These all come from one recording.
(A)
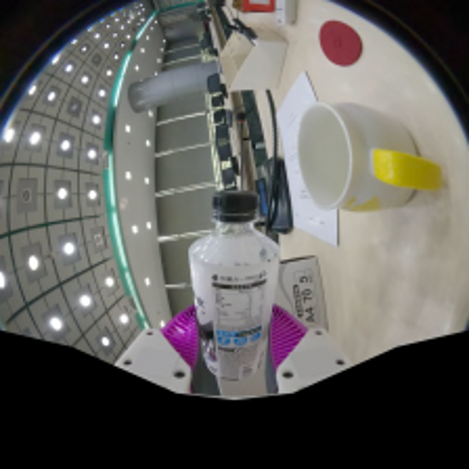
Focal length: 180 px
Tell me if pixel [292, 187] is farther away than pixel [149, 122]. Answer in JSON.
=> {"answer": false}
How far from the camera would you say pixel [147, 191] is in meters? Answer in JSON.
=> {"answer_m": 4.48}
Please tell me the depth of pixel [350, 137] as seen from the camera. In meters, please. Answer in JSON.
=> {"answer_m": 0.07}
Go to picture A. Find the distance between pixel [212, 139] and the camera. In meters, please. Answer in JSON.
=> {"answer_m": 5.22}
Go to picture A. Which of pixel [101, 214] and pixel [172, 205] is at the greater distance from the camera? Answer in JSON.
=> {"answer": "pixel [172, 205]"}
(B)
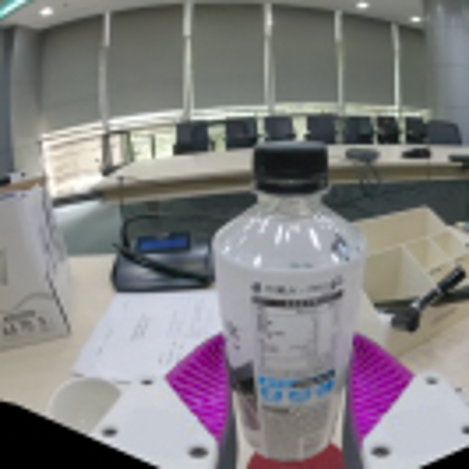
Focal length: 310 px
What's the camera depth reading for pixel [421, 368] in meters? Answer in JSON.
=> {"answer_m": 0.29}
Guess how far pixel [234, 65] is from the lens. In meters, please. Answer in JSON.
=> {"answer_m": 4.50}
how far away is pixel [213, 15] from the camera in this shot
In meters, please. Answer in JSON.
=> {"answer_m": 4.10}
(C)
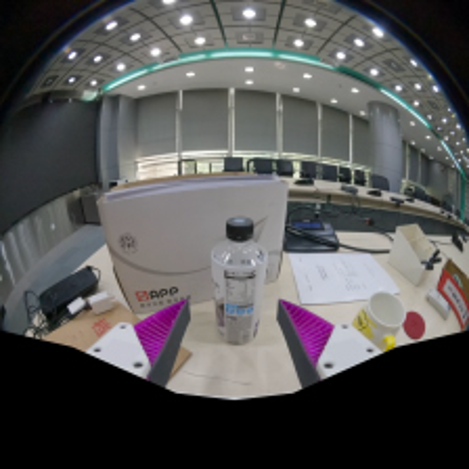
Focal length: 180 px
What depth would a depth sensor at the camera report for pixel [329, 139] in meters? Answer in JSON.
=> {"answer_m": 4.64}
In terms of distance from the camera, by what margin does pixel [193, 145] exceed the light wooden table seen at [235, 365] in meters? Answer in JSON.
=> {"answer_m": 4.16}
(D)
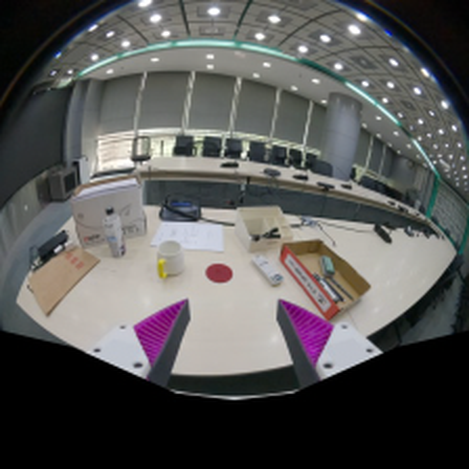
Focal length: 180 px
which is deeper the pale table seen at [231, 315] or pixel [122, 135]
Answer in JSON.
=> {"answer": "pixel [122, 135]"}
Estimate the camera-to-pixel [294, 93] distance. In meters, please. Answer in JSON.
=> {"answer_m": 4.42}
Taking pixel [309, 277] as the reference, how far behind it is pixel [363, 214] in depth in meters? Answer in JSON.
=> {"answer_m": 2.31}
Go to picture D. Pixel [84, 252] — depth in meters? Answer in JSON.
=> {"answer_m": 0.54}
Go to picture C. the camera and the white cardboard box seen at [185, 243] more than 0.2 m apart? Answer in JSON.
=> {"answer": true}
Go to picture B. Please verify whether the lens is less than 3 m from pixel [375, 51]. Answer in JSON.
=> {"answer": false}
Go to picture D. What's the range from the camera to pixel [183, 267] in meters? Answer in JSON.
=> {"answer_m": 0.58}
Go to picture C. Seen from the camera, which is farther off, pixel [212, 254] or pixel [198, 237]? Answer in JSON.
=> {"answer": "pixel [198, 237]"}
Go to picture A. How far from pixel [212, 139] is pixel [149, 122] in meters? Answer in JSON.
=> {"answer_m": 2.19}
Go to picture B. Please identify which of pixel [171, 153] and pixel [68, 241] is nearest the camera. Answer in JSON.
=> {"answer": "pixel [68, 241]"}
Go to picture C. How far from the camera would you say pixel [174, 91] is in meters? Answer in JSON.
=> {"answer_m": 3.51}
